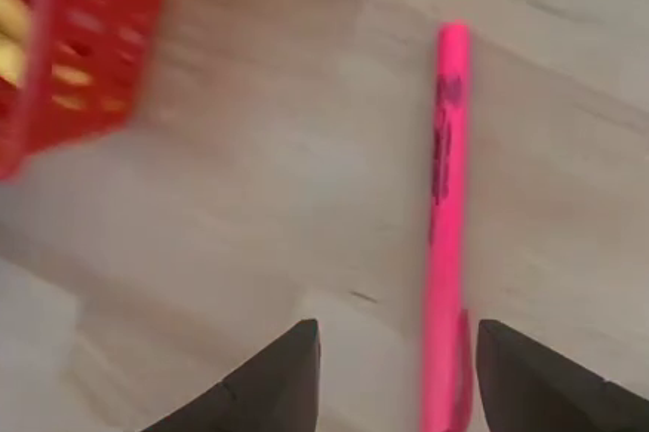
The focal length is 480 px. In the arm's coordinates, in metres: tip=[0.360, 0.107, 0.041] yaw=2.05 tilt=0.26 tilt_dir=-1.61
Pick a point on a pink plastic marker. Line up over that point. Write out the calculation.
Pink plastic marker: pixel (446, 351)
Spot straight below the gripper: (421, 284)
Error right in the picture ~ 0.009 m
Error up in the picture ~ -0.020 m
Picture right, in the arm's axes = (cos(yaw), sin(yaw)) = (cos(2.05), sin(2.05)) = (-0.461, 0.887)
Picture up, in the arm's axes = (-sin(yaw), cos(yaw)) = (-0.887, -0.461)
Move = error right * picture right + error up * picture up = 0.009 * (-0.461, 0.887) + (-0.020) * (-0.887, -0.461) = (0.014, 0.017) m
Target = tip + move = (0.360, 0.107) + (0.014, 0.017) = (0.374, 0.124) m
Distance to move = sqrt(0.014**2 + 0.017**2) = 0.022 m
Lined up before the move (within 0.02 m)? 0.022 >= 0.02, so no
